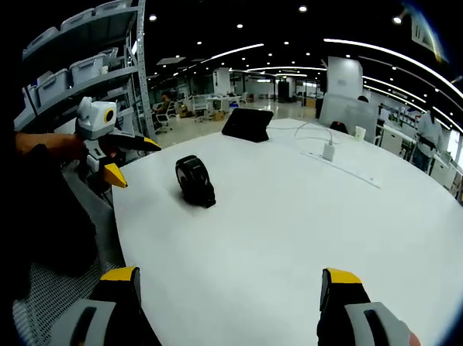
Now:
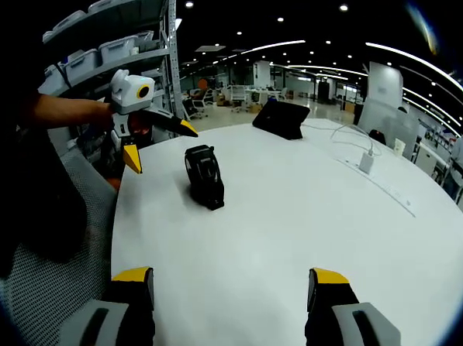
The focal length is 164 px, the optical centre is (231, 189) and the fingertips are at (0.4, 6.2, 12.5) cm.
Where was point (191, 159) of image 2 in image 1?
[183, 168]
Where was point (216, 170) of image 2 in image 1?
[206, 175]
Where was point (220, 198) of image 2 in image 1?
[212, 197]
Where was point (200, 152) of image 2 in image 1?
[191, 161]
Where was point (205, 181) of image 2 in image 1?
[198, 185]
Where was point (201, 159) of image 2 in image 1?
[193, 166]
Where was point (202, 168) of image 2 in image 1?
[195, 174]
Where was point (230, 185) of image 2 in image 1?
[218, 186]
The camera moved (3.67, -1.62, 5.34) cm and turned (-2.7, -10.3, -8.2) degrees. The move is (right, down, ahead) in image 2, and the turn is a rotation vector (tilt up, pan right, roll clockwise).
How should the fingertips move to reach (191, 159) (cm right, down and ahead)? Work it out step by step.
In image 1: (183, 168)
Lens distortion: small
Without the rotation = (183, 168) rotated by (2.7, 10.3, 8.2) degrees = (217, 157)
Parallax in x = 217 − 191 = 26 px
Pixels from centre = 217 − 231 = -14 px
Depth = (focal length × move right − pixels from centre × move ahead) ÷ parallax = (164 × 3.67 − (-14) × 5.34) ÷ 26 = (601.88 − (-74.76)) ÷ 26 = 676.64 ÷ 26 = 26.0 cm
Right of the camera ≈ -6.6 cm
Down from the camera ≈ -4.9 cm
Offset = (right, down, depth) − fingertips = (-6.6, -4.9, 26.0) − (0.4, 6.2, 12.5) = (-7.0, -11.1, 13.5) cm
Is that point where the fingertips would close? no
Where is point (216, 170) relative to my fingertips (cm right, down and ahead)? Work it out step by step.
In image 1: (206, 175)
Lens distortion: small
Without the rotation = (206, 175) rotated by (2.7, 10.3, 8.2) degrees = (238, 166)
Parallax in x = 238 − 216 = 22 px
Pixels from centre = 238 − 231 = 7 px
Depth = (focal length × move right − pixels from centre × move ahead) ÷ parallax = (164 × 3.67 − 7 × 5.34) ÷ 22 = (601.88 − 37.38) ÷ 22 = 564.5 ÷ 22 = 25.7 cm
Right of the camera = (x − centre x) × depth ÷ focal length = (216 − 231) × 25.7 ÷ 164 = -2.4 cm
Down from the camera = (y − centre y) × depth ÷ focal length = (170 − 189) × 25.7 ÷ 164 = -3.0 cm
Offset = (right, down, depth) − fingertips = (-2.4, -3.0, 25.7) − (0.4, 6.2, 12.5) = (-2.8, -9.2, 13.2) cm
Is that point where the fingertips would close? no
